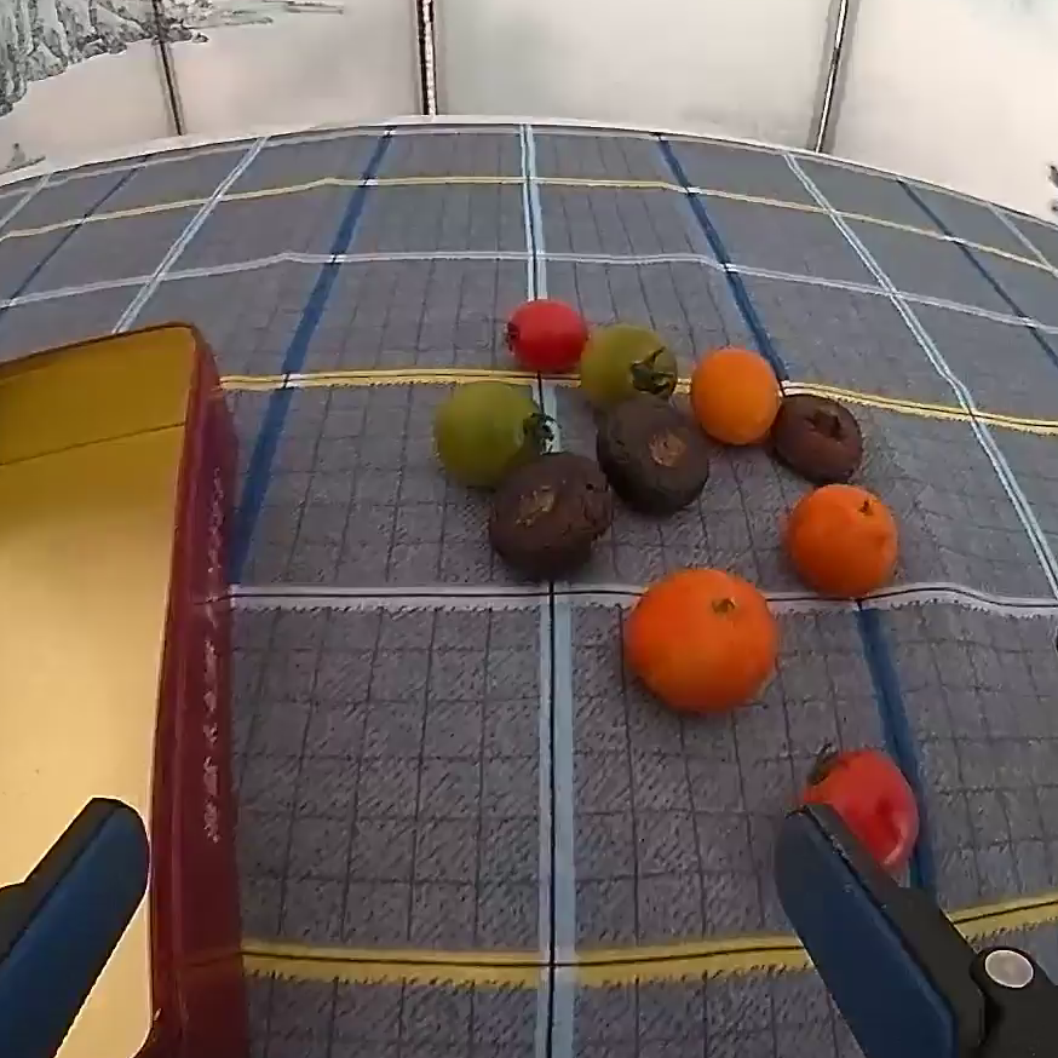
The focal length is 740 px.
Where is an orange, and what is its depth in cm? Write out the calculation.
Location: (700, 634)
Endpoints: (701, 569), (701, 712)
Size in pixels = 712 − 569 = 143 px
Actual size ≈ 3.7 cm
Depth = focal length × actual size / size in pixels = 740 × 3.7 / 143 = 19.1 cm
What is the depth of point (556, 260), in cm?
35.0
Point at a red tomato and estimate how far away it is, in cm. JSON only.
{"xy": [546, 334], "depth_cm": 27.4}
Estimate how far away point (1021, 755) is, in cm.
18.0
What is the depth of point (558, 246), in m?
0.361
